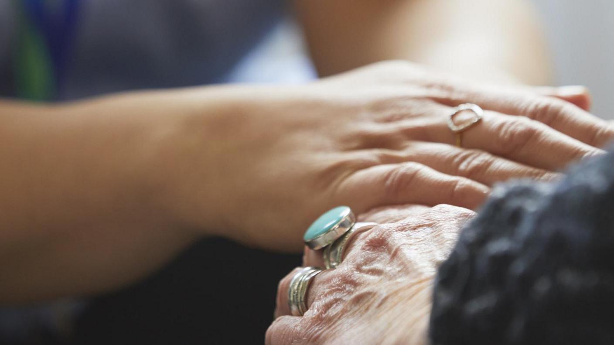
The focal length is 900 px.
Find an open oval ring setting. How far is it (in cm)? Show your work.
Location: (465, 124)
Opposite edges: (456, 145), (475, 104)
Apparent size = sqrt((475 - 456)**2 + (145 - 104)**2) = 45 px
Real size ~ 1.8 cm
Depth = focal length * real size / apparent size = 900 * 1.8 / 45 = 36.0 cm
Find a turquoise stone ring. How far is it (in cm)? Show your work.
Location: (329, 227)
Opposite edges: (305, 244), (351, 211)
Apparent size = sqrt((351 - 305)**2 + (244 - 211)**2) = 57 px
Real size ~ 2.0 cm
Depth = focal length * real size / apparent size = 900 * 2.0 / 57 = 31.6 cm
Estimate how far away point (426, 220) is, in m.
0.293
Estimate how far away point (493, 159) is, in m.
0.346
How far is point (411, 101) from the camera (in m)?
0.385
